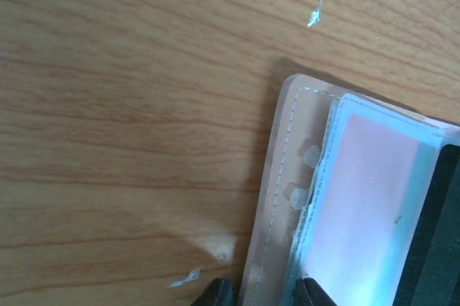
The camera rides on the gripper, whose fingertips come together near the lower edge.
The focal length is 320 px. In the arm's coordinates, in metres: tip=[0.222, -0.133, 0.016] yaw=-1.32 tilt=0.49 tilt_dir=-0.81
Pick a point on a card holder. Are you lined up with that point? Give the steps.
Card holder: at (269, 230)
Where the gripper would land: (260, 295)
Gap right in the picture ≈ 0.003 m
Gap up in the picture ≈ 0.021 m
Picture right, in the arm's axes = (cos(yaw), sin(yaw)) = (cos(-1.32), sin(-1.32)) = (0.248, -0.969)
Picture up, in the arm's axes = (-sin(yaw), cos(yaw)) = (0.969, 0.248)
Move = gap right × picture right + gap up × picture up = 0.003 × (0.248, -0.969) + 0.021 × (0.969, 0.248) = (0.021, 0.002) m
New position = tip + move = (0.222, -0.133) + (0.021, 0.002) = (0.243, -0.131) m
Distance to move = √(0.021² + 0.002²) = 0.021 m
Lined up (within 0.02 m)? 0.021 ≥ 0.02, so no
